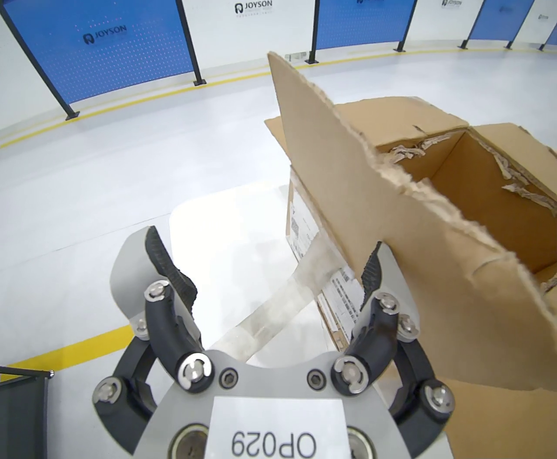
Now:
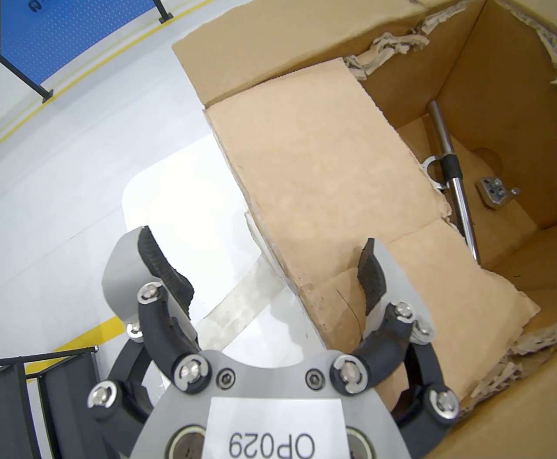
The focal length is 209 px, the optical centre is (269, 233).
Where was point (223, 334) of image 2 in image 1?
[253, 343]
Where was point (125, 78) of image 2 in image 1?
[154, 120]
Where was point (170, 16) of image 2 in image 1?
[204, 82]
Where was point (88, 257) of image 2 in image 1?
[70, 272]
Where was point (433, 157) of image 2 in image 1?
hidden
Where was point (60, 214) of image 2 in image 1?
[53, 224]
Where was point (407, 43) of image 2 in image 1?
[412, 153]
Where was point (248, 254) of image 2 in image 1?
[280, 278]
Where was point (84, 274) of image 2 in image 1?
[60, 290]
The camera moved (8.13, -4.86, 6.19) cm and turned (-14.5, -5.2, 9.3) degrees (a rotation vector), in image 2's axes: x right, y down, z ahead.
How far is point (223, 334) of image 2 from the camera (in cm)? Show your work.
In image 1: (253, 343)
Lens distortion: small
With the camera's turn undone = (253, 343) rotated by (14.5, 5.2, -9.3) degrees = (285, 282)
Shift in x = 285 - 223 = 62 px
Pixels from centre = 285 - 269 = 16 px
Depth = (focal length · move right - pixels from centre · move ahead) / shift = (209 · 8.13 - 16 · 6.19) / 62 = (1699.17 - 99.04) / 62 = 1600.13 / 62 = 25.8 cm
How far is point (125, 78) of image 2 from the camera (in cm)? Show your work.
In image 1: (154, 120)
Lens distortion: too large to triangulate
Depth ≈ 161.6 cm
